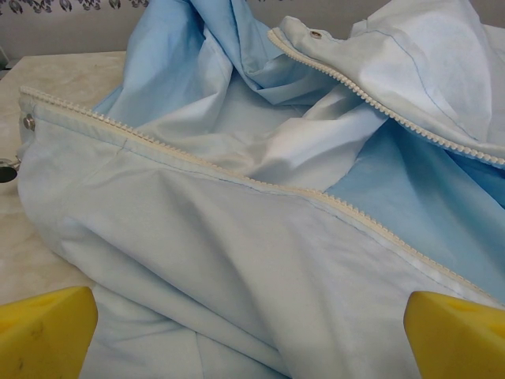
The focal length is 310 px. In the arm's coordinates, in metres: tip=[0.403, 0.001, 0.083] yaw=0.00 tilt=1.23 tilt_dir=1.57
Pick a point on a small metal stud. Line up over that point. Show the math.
Small metal stud: at (30, 120)
Where the gripper would land: (249, 355)
Gap right in the picture ≈ -0.131 m
Gap up in the picture ≈ 0.115 m
Picture right, in the arm's axes = (cos(yaw), sin(yaw)) = (cos(0.00), sin(0.00)) = (1.000, 0.000)
Picture up, in the arm's axes = (-sin(yaw), cos(yaw)) = (0.000, 1.000)
Move = gap right × picture right + gap up × picture up = -0.131 × (1.000, 0.000) + 0.115 × (0.000, 1.000) = (-0.131, 0.115) m
Goal = tip + move = (0.403, 0.001) + (-0.131, 0.115) = (0.272, 0.116) m
Length of the move = √((-0.131)² + 0.115²) = 0.174 m
Lined up before the move (within 0.02 m)? 0.174 ≥ 0.02, so no
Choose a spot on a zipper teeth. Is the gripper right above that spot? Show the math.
Zipper teeth: at (295, 55)
Where the gripper would land: (249, 355)
Gap right in the picture ≈ 0.033 m
Gap up in the picture ≈ 0.187 m
Picture right, in the arm's axes = (cos(yaw), sin(yaw)) = (cos(0.00), sin(0.00)) = (1.000, 0.000)
Picture up, in the arm's axes = (-sin(yaw), cos(yaw)) = (0.000, 1.000)
Move = gap right × picture right + gap up × picture up = 0.033 × (1.000, 0.000) + 0.187 × (0.000, 1.000) = (0.033, 0.187) m
Goal = tip + move = (0.403, 0.001) + (0.033, 0.187) = (0.436, 0.188) m
Length of the move = √(0.033² + 0.187²) = 0.190 m
Lined up (within 0.02 m)? 0.190 ≥ 0.02, so no
